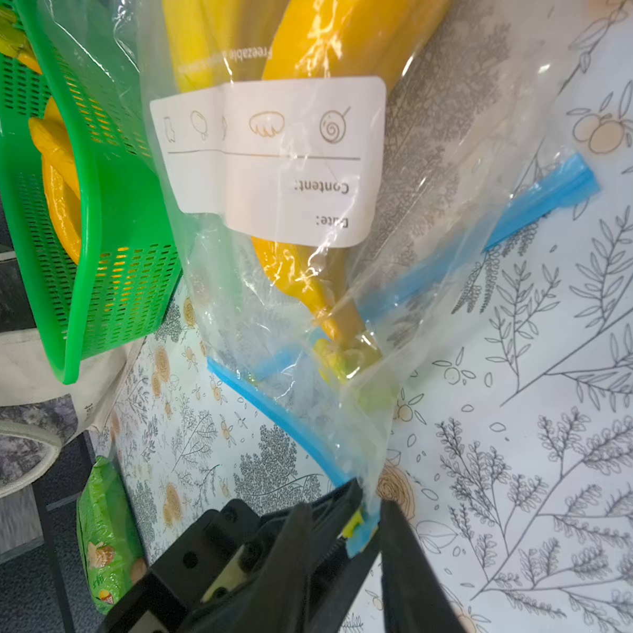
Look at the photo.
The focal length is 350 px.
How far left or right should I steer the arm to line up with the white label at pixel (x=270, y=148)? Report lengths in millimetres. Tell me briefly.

For the white label at pixel (x=270, y=148): 27 mm left.

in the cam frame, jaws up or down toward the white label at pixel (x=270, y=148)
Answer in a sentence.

Shift up, then it points at the white label at pixel (x=270, y=148).

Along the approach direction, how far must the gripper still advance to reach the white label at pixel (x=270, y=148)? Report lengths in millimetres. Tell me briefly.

Looks like 80 mm.

